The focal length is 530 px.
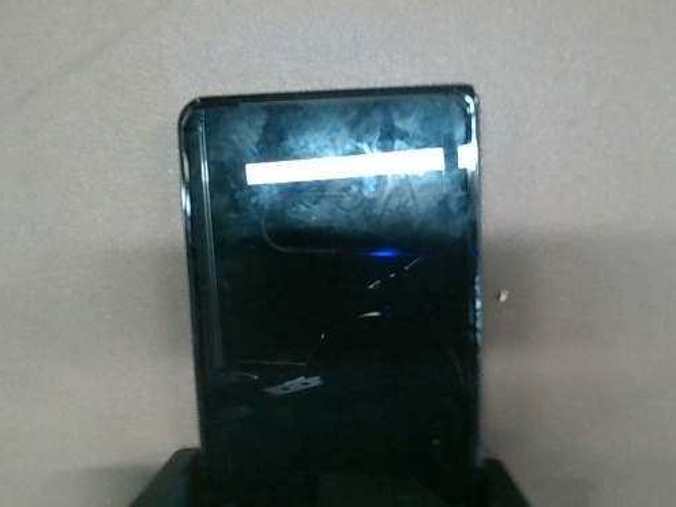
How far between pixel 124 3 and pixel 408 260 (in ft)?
0.316

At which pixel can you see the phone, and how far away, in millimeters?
(335,305), 124 millimeters

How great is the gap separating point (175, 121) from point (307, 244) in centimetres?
4.9

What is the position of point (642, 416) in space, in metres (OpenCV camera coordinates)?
(0.080, 0.043, 0.130)

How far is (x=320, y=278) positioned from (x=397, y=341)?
0.076 ft

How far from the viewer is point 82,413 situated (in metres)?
0.148

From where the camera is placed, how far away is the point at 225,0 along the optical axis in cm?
13.6

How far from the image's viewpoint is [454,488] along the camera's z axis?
124mm

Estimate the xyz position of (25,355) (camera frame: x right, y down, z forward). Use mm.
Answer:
(-85, 28, 149)

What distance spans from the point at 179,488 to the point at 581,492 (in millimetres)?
106

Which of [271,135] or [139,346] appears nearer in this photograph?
[271,135]

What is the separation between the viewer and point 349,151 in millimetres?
121

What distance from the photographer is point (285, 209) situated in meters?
0.123

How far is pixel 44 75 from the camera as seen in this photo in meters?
0.143

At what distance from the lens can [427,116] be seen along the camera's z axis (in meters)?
0.119

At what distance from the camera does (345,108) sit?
0.395 ft

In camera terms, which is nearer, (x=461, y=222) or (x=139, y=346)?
(x=461, y=222)

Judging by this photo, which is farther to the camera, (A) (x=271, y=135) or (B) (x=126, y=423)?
(B) (x=126, y=423)
